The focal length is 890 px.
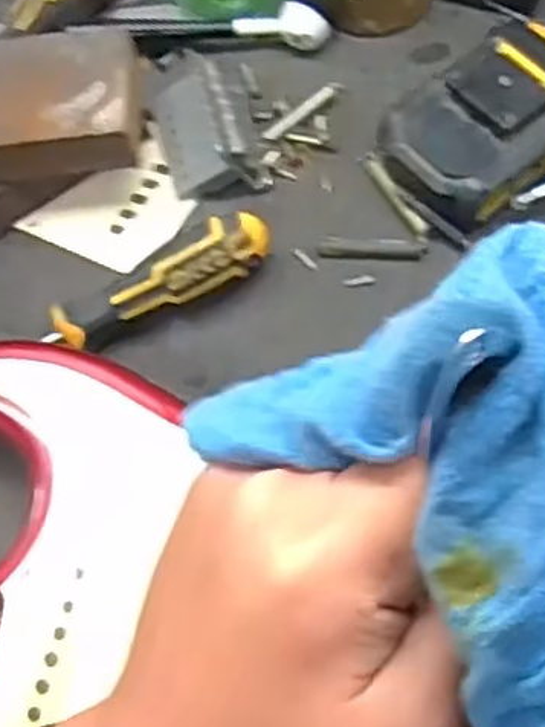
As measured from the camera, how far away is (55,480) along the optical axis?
37.5 cm

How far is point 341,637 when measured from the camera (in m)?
0.19

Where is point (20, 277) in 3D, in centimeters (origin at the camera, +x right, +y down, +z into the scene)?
(-12.9, -4.3, 49.7)

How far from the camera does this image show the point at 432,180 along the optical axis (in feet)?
1.45

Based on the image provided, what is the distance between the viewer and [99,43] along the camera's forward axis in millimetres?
480

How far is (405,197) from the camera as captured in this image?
458 millimetres

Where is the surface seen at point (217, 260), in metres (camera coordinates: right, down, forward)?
(-0.024, -0.048, 0.438)

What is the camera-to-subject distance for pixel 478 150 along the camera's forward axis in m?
0.44

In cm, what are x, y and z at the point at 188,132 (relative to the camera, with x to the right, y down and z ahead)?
(-4.1, -12.0, 49.3)

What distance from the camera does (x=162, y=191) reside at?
0.50 m

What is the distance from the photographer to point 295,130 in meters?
0.50

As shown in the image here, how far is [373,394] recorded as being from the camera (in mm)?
187
